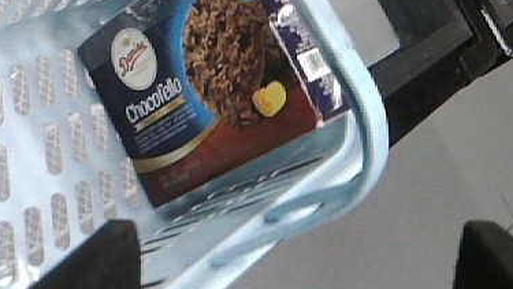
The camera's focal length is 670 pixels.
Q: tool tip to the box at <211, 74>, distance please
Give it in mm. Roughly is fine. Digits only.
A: 289
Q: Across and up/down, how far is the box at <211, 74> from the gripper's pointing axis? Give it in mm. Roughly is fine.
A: left 52, down 63
